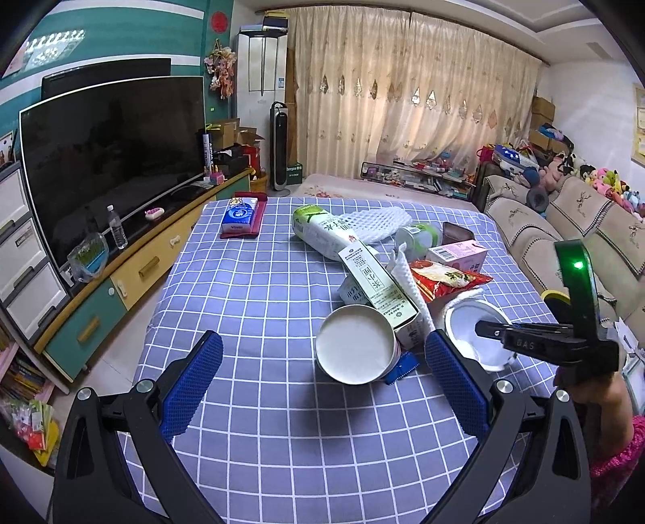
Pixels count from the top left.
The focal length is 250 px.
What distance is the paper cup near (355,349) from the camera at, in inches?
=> 6.1 in
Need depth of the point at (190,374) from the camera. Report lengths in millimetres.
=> 77 mm
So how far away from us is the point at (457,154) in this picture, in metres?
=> 2.359 m
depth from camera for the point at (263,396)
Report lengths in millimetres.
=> 200 mm
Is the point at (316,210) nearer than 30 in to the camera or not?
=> yes
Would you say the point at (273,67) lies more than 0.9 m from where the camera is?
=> yes
